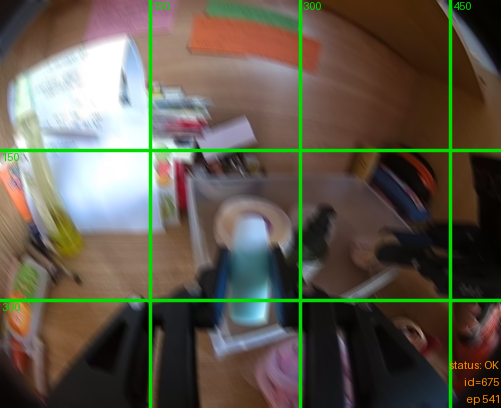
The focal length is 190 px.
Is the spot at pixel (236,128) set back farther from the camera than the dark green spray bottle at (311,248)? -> yep
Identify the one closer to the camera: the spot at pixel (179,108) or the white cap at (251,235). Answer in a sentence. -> In the depth comparison of the spot at pixel (179,108) and the white cap at (251,235), the closer one is the white cap at (251,235).
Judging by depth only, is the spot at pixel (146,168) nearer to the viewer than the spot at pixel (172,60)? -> yep
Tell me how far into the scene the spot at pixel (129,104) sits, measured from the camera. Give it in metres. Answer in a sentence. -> The distance from the camera to the spot at pixel (129,104) is 0.124 m.
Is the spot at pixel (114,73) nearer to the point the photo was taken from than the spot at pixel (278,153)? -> yep
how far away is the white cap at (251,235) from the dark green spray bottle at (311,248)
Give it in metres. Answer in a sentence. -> The Euclidean distance from the dark green spray bottle at (311,248) to the white cap at (251,235) measures 0.067 m.
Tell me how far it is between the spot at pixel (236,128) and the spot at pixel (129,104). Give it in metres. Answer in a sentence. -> distance from the spot at pixel (236,128) to the spot at pixel (129,104) is roughly 0.138 m
